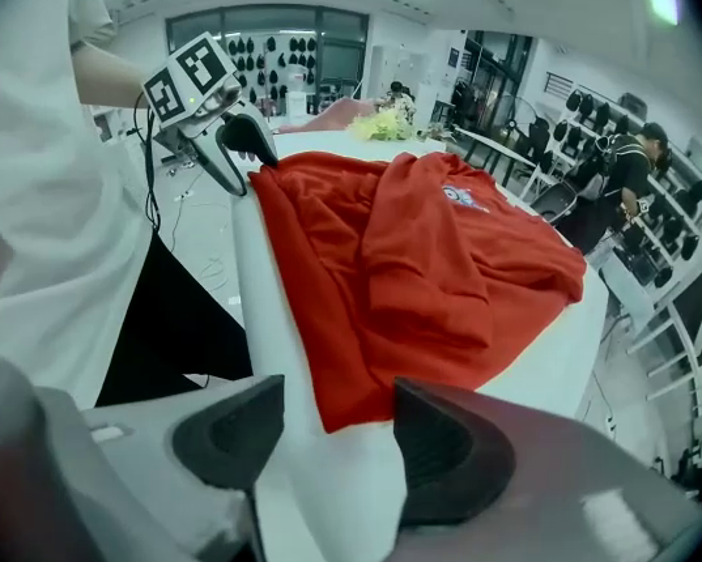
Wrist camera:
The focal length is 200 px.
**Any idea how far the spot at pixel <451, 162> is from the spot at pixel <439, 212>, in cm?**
About 22.1 cm, straight-line.

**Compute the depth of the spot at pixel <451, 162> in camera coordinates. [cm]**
Somewhere near 34.1 cm.

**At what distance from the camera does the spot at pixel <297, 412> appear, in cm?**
It's roughly 11.2 cm from the lens.

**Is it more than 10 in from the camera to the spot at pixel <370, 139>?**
yes

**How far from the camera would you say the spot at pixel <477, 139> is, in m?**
It's about 1.572 m away.

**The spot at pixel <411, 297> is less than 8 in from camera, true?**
yes

